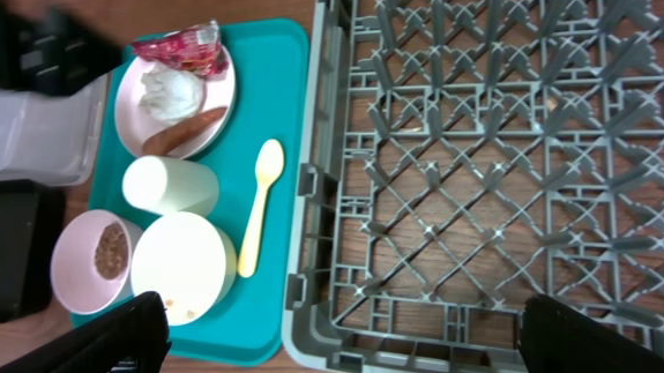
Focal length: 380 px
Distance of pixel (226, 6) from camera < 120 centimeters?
Yep
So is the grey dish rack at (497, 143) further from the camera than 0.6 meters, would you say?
Nope
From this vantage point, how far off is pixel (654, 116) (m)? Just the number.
0.330
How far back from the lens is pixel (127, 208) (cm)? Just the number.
50.7
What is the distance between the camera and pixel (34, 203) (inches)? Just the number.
20.1
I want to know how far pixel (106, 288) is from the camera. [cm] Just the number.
46.7
